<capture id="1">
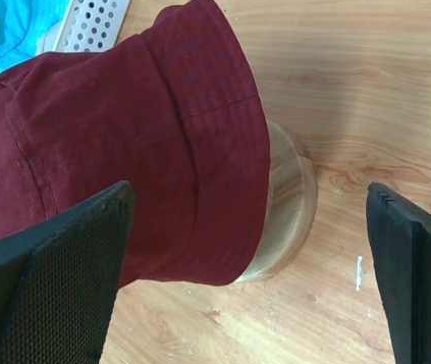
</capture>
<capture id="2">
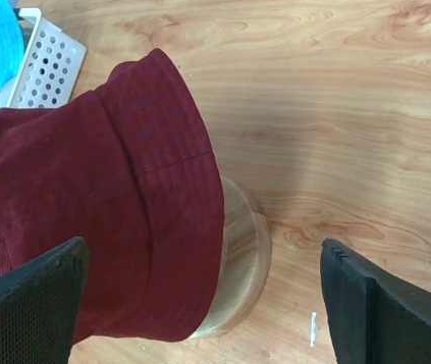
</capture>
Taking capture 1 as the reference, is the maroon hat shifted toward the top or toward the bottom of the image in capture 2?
toward the bottom
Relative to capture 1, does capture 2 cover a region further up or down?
up
